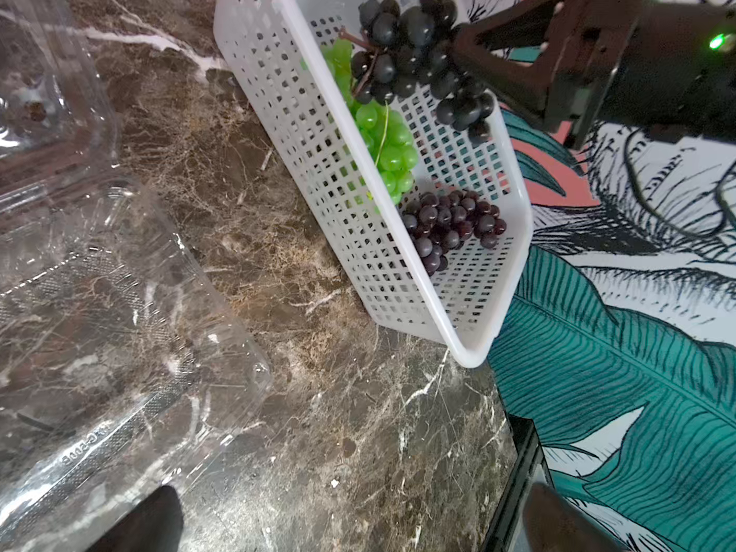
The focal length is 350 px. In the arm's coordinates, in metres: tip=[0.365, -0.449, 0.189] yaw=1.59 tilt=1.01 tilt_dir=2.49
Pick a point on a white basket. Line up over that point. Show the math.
White basket: pixel (470, 315)
Going straight down, the gripper lands at: (153, 447)
Error right in the image ≈ 0.231 m
Error up in the image ≈ 0.095 m
Image right, in the arm's axes = (cos(yaw), sin(yaw)) = (cos(1.59), sin(1.59)) = (-0.019, 1.000)
Image up, in the arm's axes = (-sin(yaw), cos(yaw)) = (-1.000, -0.019)
Move = error right × image right + error up × image up = 0.231 × (-0.019, 1.000) + 0.095 × (-1.000, -0.019) = (-0.099, 0.229) m
New position = tip + move = (0.365, -0.449) + (-0.099, 0.229) = (0.266, -0.220) m
Distance to move = √((-0.099)² + 0.229²) = 0.249 m
Lined up before the move (within 0.02 m)? 0.249 ≥ 0.02, so no
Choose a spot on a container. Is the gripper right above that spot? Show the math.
Container: pixel (59, 363)
Going straight down, the gripper lands at: (153, 447)
Error right in the image ≈ -0.051 m
Error up in the image ≈ 0.043 m
Image right, in the arm's axes = (cos(yaw), sin(yaw)) = (cos(1.59), sin(1.59)) = (-0.019, 1.000)
Image up, in the arm's axes = (-sin(yaw), cos(yaw)) = (-1.000, -0.019)
Move = error right × image right + error up × image up = -0.051 × (-0.019, 1.000) + 0.043 × (-1.000, -0.019) = (-0.042, -0.052) m
New position = tip + move = (0.365, -0.449) + (-0.042, -0.052) = (0.323, -0.501) m
Distance to move = √((-0.042)² + (-0.052)²) = 0.067 m
Lined up (within 0.02 m)? 0.067 ≥ 0.02, so no
